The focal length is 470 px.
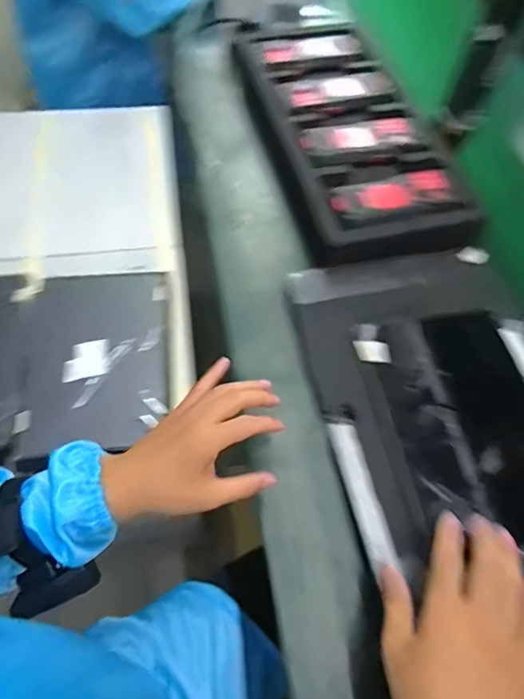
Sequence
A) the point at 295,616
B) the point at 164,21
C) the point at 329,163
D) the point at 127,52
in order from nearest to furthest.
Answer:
the point at 295,616
the point at 329,163
the point at 164,21
the point at 127,52

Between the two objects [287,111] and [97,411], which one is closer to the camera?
[97,411]

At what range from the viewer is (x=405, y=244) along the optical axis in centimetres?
59.3

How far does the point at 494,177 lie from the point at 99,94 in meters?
0.95

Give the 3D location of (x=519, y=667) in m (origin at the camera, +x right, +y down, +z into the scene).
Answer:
(0.175, 0.216, 0.321)

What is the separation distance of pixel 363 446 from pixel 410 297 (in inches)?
7.92

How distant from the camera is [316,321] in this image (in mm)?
561

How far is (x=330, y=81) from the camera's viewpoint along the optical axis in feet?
2.39

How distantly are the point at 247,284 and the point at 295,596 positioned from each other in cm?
37.7

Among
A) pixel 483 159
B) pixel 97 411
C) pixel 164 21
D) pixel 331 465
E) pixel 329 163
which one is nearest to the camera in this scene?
pixel 331 465

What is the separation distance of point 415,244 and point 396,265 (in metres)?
0.04

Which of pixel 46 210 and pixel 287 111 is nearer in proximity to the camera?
pixel 287 111

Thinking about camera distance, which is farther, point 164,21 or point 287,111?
point 164,21

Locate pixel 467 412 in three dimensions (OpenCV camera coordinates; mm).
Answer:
(339, 103, 778)

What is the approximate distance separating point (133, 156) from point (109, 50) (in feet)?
1.23

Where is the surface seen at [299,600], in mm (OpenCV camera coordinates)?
(34, 224, 422)

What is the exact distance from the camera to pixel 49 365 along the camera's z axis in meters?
0.58

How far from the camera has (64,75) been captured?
3.903 ft

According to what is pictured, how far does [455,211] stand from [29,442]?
23.01 inches

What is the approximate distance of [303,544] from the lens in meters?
0.45

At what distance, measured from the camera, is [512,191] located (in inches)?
29.35

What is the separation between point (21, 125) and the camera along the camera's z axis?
920 millimetres

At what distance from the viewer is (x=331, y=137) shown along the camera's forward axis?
2.198 ft
